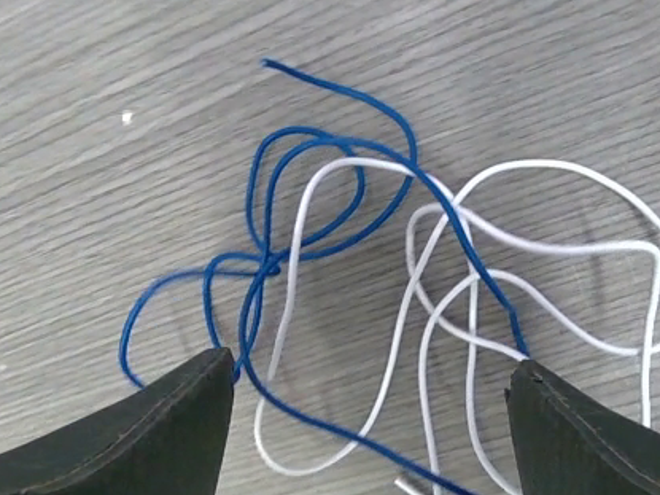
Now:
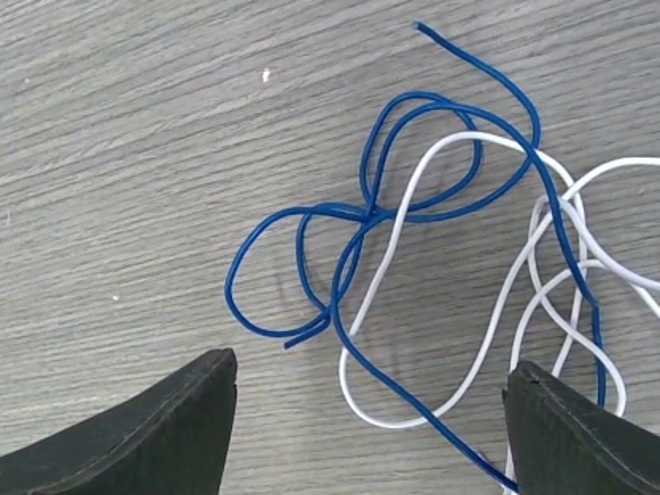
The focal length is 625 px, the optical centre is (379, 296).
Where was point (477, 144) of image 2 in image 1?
[359, 169]
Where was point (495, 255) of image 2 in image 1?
[386, 276]
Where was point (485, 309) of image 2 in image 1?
[384, 331]
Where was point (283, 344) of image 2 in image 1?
hidden
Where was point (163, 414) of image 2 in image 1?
on the gripper
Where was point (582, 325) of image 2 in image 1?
[483, 333]
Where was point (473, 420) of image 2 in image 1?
[389, 442]
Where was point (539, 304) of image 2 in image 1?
[437, 319]
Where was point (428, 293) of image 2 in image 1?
[326, 322]
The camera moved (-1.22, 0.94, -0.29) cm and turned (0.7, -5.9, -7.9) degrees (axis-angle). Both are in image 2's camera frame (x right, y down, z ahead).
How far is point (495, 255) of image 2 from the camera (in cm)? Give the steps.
Same point in image 1: (386, 276)
Lens distortion: small
Without the rotation = (386, 276) rotated by (-0.7, 5.9, 7.9) degrees = (453, 289)
Disparity in x = 453 − 495 = -42 px
Pixels from centre = 453 − 379 = 74 px
Depth = (focal length × move right − pixels from centre × move ahead) / disparity = (625 × (-1.22) − 74 × (-0.29)) / (-42) = (-762.5 − (-21.46)) / (-42) = -741.04 / (-42) = 17.6 cm
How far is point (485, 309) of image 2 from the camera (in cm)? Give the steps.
Same point in image 1: (384, 331)
Lens distortion: small
Without the rotation = (384, 331) rotated by (-0.7, 5.9, 7.9) degrees = (443, 344)
Disparity in x = 443 − 485 = -42 px
Pixels from centre = 443 − 379 = 64 px
Depth = (focal length × move right − pixels from centre × move ahead) / disparity = (625 × (-1.22) − 64 × (-0.29)) / (-42) = (-762.5 − (-18.56)) / (-42) = -743.94 / (-42) = 17.7 cm
